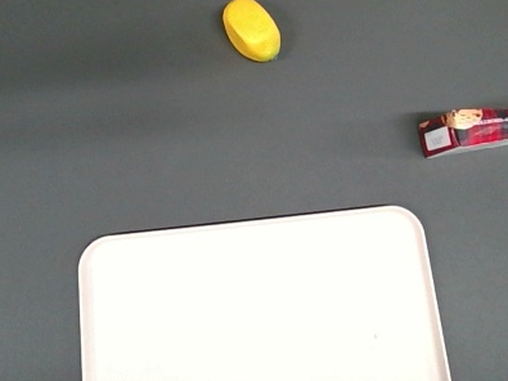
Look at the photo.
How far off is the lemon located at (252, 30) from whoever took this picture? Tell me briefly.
The depth is 56.2 centimetres.
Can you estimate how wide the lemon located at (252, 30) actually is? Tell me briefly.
Probably around 5.4 centimetres.
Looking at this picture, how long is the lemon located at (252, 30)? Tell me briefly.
I make the lemon located at (252, 30) about 8.2 centimetres.
